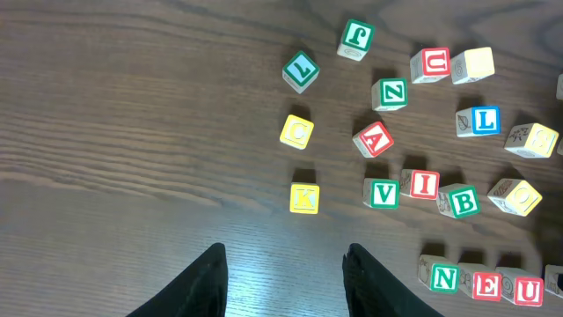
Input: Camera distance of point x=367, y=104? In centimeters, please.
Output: 33.8 cm
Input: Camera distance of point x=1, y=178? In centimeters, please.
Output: 33.6 cm
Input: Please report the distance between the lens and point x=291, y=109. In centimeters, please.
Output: 33.8 cm
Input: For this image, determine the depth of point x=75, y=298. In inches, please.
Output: 13.1 in
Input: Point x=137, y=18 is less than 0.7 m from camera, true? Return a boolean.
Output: True
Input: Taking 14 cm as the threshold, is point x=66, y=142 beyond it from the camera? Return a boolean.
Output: True
